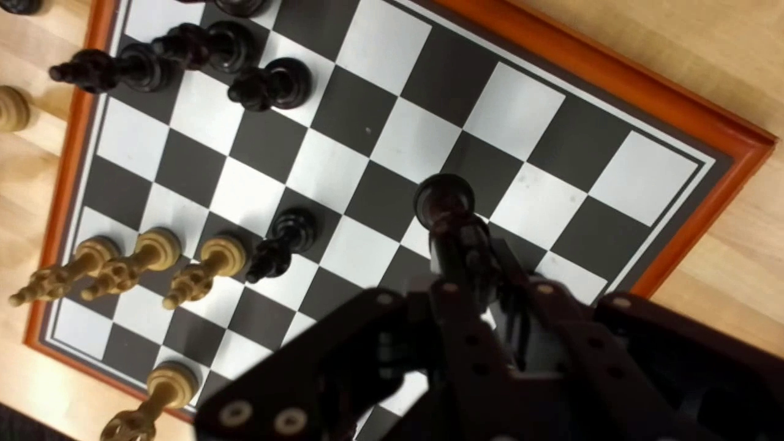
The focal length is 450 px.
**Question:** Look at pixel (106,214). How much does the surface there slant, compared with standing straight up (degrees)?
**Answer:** 89 degrees

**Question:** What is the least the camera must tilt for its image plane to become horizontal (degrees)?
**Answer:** 21 degrees

